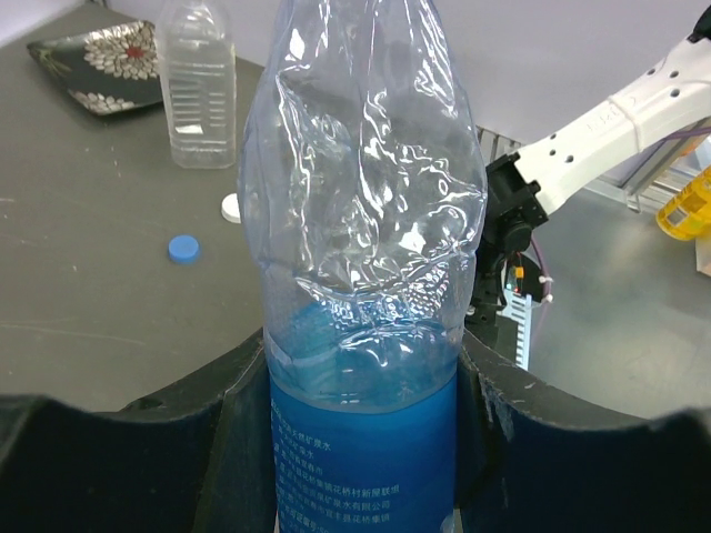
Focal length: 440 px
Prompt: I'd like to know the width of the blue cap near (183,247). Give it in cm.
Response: I'd say 3.5 cm.

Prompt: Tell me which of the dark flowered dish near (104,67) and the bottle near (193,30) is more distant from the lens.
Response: The dark flowered dish is more distant.

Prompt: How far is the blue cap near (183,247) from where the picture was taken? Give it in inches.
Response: Close to 19.3 in.

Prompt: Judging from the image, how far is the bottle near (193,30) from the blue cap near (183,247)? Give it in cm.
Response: Around 22.7 cm.

